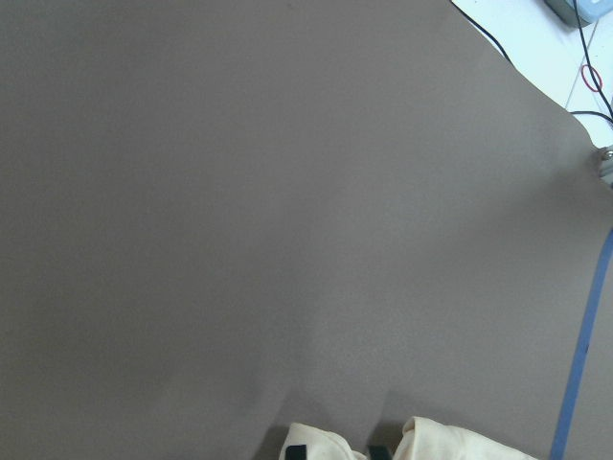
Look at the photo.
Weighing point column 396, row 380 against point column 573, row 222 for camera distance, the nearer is point column 396, row 380.
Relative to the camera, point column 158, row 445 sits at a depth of 6.7 inches.
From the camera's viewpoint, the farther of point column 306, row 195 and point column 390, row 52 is point column 390, row 52.
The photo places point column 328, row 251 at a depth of 8.8 inches.
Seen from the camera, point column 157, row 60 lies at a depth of 8.5 inches.
